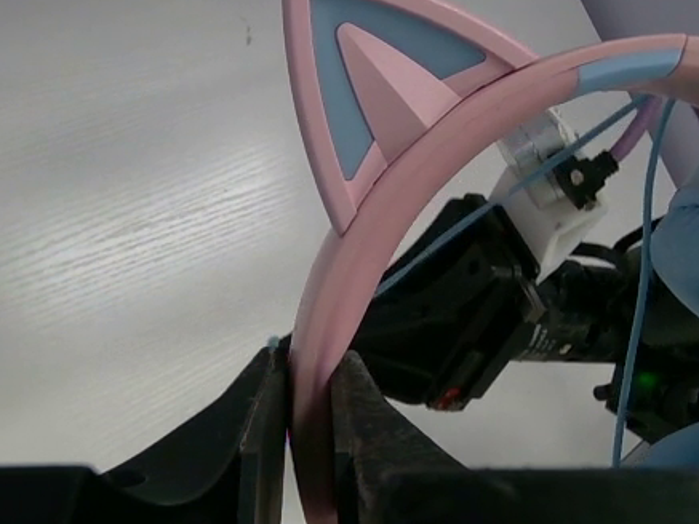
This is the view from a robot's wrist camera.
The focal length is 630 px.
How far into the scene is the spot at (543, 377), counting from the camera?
59.8 centimetres
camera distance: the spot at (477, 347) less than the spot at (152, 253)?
yes
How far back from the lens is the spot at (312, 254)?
51.6 centimetres
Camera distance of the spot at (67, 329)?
41.4 centimetres
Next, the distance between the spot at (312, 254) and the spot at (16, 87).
24.9 centimetres
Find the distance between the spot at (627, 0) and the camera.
76.0 centimetres
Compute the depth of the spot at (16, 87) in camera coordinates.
44.1 centimetres
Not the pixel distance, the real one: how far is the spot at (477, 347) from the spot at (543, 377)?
32.3 centimetres
